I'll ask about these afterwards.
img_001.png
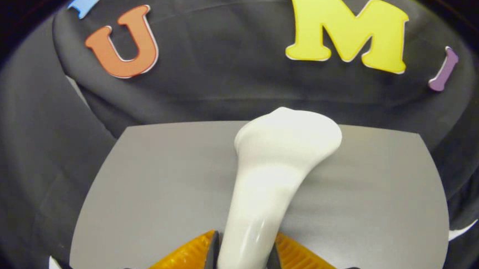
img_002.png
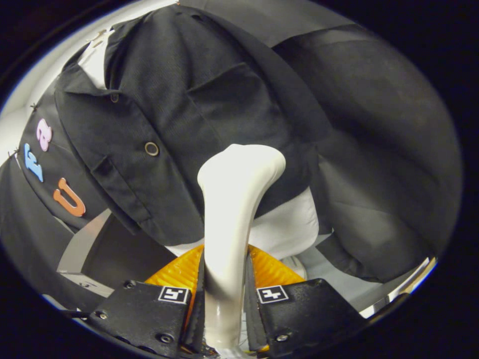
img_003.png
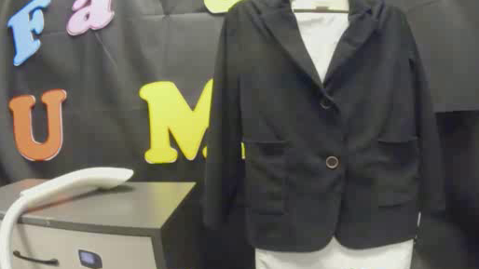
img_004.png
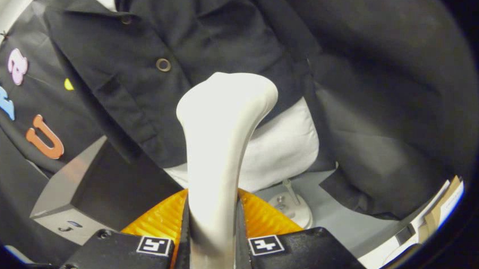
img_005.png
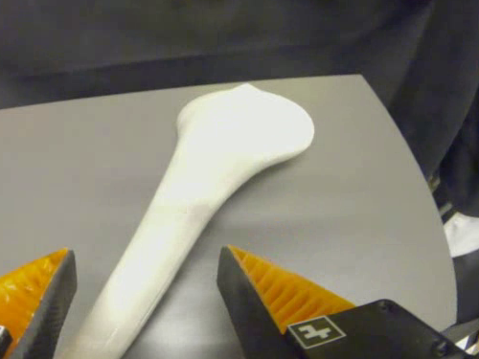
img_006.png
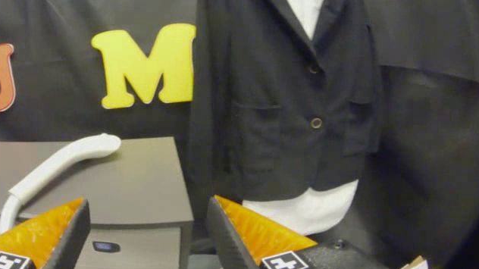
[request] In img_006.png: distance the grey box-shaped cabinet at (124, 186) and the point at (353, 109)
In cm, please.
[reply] 52.3 centimeters
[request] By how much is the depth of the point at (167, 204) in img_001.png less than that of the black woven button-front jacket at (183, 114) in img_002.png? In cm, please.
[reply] 3.8 centimeters
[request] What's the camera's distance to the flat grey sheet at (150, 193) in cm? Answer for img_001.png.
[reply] 16.7 centimeters
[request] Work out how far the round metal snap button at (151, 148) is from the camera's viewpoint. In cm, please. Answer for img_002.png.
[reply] 20.9 centimeters
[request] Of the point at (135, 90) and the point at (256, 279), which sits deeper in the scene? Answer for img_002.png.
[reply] The point at (135, 90)
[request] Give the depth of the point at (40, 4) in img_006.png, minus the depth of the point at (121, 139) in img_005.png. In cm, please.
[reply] 25.5 centimeters
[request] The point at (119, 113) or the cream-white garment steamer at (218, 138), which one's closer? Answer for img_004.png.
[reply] The cream-white garment steamer at (218, 138)
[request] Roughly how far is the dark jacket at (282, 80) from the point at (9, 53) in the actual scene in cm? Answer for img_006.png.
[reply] 92.7 centimeters
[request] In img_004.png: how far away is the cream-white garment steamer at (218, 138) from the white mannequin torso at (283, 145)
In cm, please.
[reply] 24.5 centimeters
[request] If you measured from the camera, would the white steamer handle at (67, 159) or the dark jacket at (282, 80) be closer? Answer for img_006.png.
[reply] The white steamer handle
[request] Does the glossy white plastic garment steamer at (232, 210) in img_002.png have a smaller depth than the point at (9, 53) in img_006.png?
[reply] Yes
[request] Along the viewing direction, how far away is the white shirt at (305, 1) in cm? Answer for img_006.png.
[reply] 43.7 centimeters
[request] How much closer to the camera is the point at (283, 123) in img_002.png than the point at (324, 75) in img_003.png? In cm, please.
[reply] 36.5 centimeters
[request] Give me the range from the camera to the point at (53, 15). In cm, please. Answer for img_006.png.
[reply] 54.9 centimeters
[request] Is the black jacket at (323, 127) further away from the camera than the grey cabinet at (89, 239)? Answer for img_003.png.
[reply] Yes
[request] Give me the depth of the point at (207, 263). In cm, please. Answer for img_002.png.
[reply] 10.6 centimeters
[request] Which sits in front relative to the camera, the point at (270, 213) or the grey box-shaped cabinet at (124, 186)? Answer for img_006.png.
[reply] The grey box-shaped cabinet at (124, 186)
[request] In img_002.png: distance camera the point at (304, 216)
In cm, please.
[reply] 25.7 centimeters
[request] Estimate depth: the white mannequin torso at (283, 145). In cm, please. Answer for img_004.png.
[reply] 34.6 centimeters
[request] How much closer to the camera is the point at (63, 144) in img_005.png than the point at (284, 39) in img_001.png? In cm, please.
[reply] 14.8 centimeters
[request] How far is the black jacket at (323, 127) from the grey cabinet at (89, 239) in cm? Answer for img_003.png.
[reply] 47.7 centimeters
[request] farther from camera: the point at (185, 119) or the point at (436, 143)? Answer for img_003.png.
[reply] The point at (185, 119)
